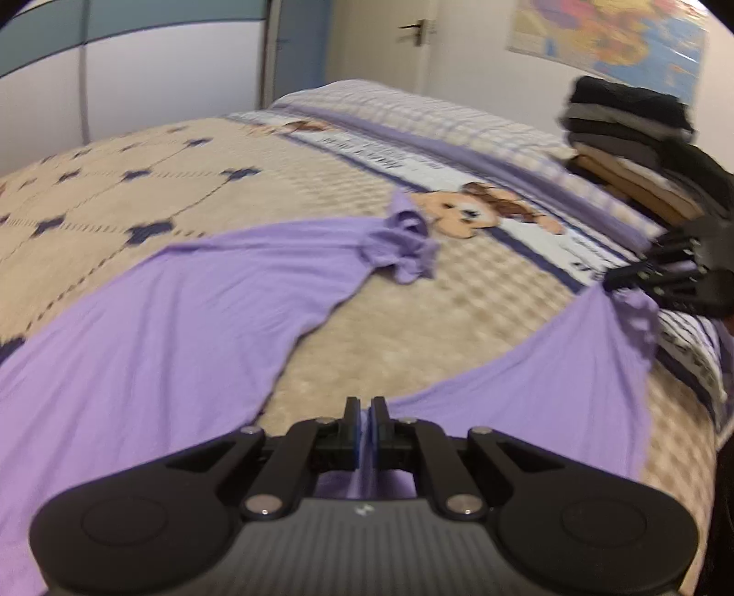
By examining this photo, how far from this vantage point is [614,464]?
0.160m

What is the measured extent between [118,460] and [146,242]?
23.3 centimetres

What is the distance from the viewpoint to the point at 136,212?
0.333 m

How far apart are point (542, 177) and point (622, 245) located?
0.184 metres

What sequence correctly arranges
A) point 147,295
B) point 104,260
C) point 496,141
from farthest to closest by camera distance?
point 496,141 > point 104,260 > point 147,295

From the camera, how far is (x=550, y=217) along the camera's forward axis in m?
0.455

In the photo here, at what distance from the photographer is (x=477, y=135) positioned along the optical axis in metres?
0.599

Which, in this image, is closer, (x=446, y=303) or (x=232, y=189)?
(x=446, y=303)

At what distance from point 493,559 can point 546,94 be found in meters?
1.879

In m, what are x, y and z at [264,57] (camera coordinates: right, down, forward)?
(-0.497, -1.321, 1.273)

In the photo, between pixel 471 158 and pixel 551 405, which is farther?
pixel 471 158

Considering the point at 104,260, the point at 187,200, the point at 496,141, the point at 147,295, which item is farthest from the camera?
the point at 496,141

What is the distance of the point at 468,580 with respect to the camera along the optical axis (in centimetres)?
4.1

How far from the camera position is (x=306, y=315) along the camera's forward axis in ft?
0.746

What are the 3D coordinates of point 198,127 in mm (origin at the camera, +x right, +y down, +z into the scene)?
(-422, -500, 697)

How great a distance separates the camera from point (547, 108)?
4.152 feet

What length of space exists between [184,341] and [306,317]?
3.22 inches

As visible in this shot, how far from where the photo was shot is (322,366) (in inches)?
8.03

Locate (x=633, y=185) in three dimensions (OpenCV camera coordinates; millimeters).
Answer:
(461, -235, 416)

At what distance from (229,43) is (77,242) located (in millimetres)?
1506

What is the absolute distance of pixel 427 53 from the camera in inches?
60.55

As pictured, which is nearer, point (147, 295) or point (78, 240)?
point (147, 295)

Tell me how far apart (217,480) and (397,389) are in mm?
143
